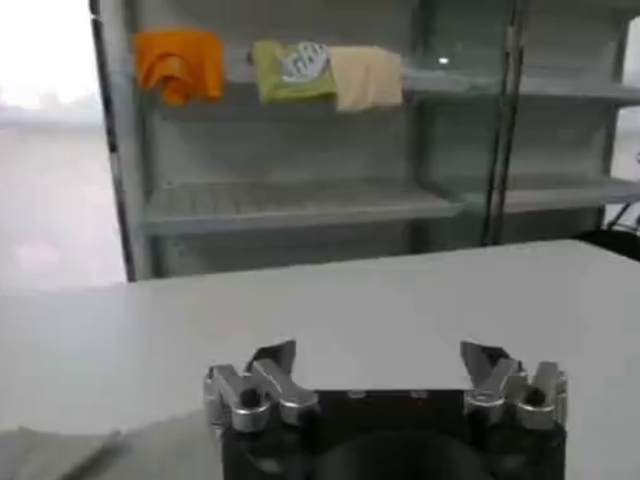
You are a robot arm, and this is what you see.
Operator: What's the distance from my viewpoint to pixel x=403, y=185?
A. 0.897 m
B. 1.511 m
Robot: B. 1.511 m
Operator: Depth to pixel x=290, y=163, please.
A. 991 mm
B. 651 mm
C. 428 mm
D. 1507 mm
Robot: D. 1507 mm
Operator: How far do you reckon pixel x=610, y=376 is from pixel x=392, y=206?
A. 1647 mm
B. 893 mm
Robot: B. 893 mm
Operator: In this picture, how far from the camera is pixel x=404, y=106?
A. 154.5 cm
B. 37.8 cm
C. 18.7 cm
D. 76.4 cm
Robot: A. 154.5 cm
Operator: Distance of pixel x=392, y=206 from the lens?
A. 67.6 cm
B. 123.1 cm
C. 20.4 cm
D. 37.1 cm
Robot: B. 123.1 cm
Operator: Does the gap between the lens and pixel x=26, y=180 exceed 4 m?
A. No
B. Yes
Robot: A. No
